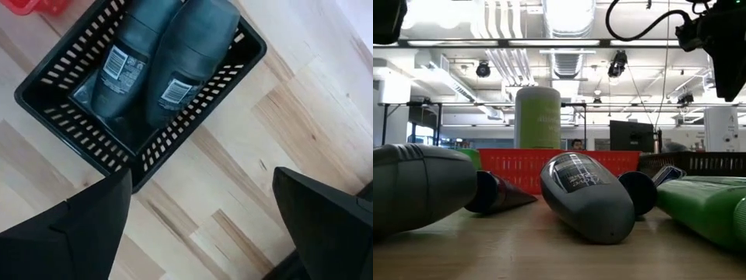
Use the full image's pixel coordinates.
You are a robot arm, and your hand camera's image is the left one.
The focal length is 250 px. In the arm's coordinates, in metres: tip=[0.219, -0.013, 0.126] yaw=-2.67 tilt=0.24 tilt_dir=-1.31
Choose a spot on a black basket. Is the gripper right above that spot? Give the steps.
Black basket: at (54, 96)
Going straight down, the gripper lands at: (188, 140)
Gap right in the image ≈ -0.112 m
Gap up in the image ≈ 0.040 m
Image right, in the arm's axes = (cos(yaw), sin(yaw)) = (cos(-2.67), sin(-2.67)) = (-0.891, -0.454)
Image up, in the arm's axes = (-sin(yaw), cos(yaw)) = (0.454, -0.891)
Move = gap right × image right + gap up × image up = -0.112 × (-0.891, -0.454) + 0.040 × (0.454, -0.891) = (0.118, 0.015) m
New position = tip + move = (0.219, -0.013) + (0.118, 0.015) = (0.337, 0.002) m
Distance to move = √(0.118² + 0.015²) = 0.119 m
Lined up (within 0.02 m)? 0.119 ≥ 0.02, so no
